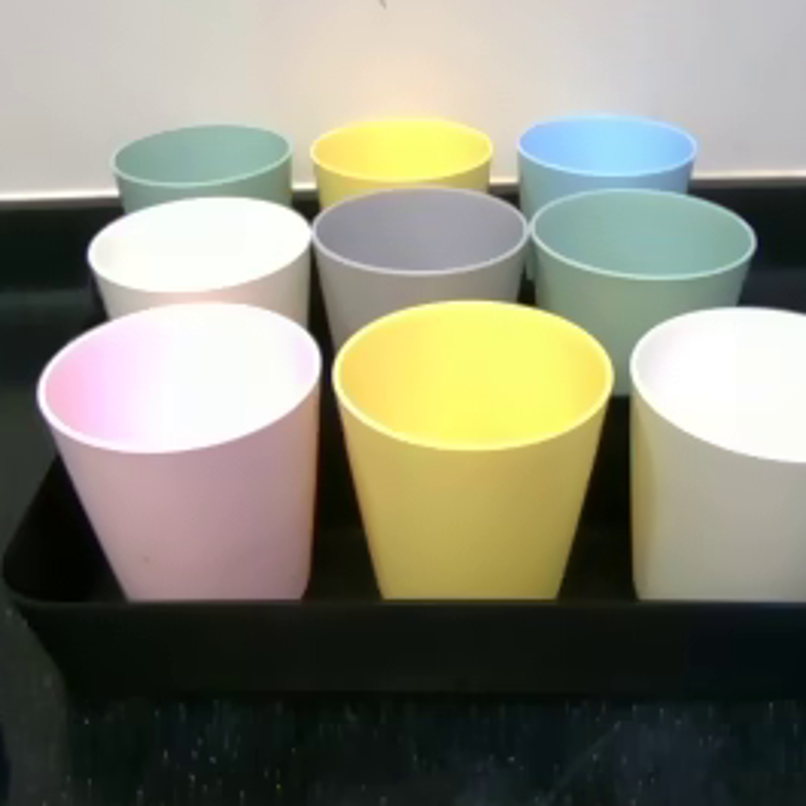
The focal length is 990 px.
Q: If the robot picked up the pink cup, would it need to carry it left or right to reach the black tray at (472, 643)?
A: right
Q: Judging by the image, which way, down or up, should the pink cup go to reach the black tray at (472, 643)?
A: down
Q: Is the gripper opening of 120 mm wide enough to fit around the pink cup?
A: yes
